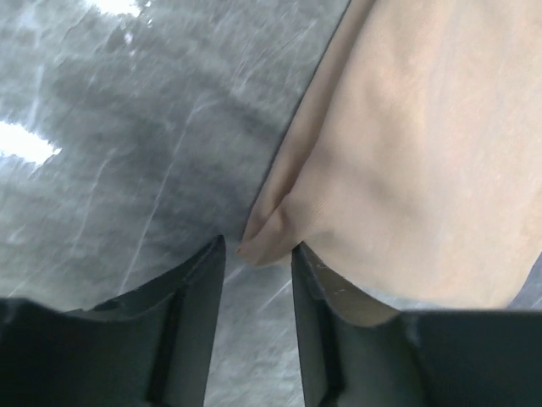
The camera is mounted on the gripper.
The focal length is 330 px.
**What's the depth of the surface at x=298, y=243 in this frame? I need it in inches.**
5.6 inches

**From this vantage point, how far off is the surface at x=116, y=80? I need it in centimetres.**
11.1 centimetres

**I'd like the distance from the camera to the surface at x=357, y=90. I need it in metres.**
0.136 metres

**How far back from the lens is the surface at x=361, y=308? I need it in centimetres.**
7.4 centimetres

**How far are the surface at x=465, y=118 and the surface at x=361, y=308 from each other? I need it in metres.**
0.140 metres

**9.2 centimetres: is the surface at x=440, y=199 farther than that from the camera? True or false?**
True

